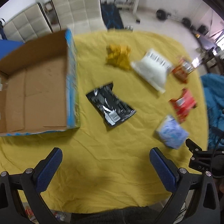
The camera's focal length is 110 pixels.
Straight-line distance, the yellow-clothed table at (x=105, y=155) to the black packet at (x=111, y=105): 0.131 m.
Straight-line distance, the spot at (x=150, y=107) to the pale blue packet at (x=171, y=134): 0.099 m.
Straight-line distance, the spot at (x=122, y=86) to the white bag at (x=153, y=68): 0.111 m.
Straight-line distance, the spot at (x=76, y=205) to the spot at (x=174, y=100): 0.465 m.
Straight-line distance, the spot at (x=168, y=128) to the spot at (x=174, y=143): 0.055 m.
